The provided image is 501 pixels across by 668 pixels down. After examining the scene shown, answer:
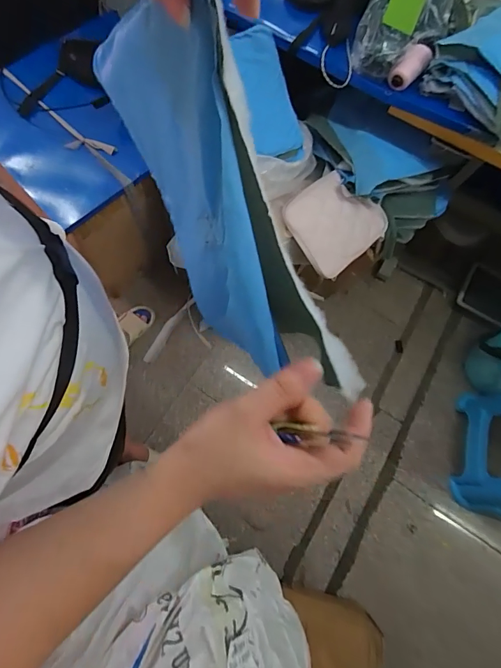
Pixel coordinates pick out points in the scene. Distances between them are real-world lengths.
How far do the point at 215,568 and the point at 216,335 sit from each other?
2.334 ft

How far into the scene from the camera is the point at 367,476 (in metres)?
1.293

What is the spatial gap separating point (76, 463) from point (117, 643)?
1.206 ft

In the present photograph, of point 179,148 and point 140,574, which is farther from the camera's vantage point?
point 140,574

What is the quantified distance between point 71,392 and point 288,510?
1.075 metres

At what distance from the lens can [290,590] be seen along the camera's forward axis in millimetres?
1095

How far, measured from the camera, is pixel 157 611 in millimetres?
694

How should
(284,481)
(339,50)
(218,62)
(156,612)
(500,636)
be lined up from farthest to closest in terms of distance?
(500,636) → (339,50) → (156,612) → (284,481) → (218,62)

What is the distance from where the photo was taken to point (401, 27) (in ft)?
2.640

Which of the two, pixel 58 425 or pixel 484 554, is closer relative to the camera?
pixel 58 425

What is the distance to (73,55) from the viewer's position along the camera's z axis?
0.926 meters

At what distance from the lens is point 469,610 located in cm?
126.6

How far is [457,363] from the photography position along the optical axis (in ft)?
4.778

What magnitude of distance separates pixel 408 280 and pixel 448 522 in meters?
0.796

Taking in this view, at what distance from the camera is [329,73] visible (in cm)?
86.6

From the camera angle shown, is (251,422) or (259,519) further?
(259,519)

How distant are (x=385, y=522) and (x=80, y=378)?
119.1 cm

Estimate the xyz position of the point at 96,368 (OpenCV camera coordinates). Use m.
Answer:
(-0.154, 0.029, 0.385)

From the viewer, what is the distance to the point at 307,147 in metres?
0.931

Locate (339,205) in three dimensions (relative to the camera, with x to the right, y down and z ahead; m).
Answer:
(0.233, -0.351, 0.993)

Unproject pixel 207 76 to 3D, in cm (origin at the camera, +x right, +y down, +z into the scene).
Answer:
(-2.5, -15.0, 20.1)

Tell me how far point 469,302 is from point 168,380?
3.693 feet

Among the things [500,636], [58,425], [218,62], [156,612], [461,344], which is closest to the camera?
[218,62]
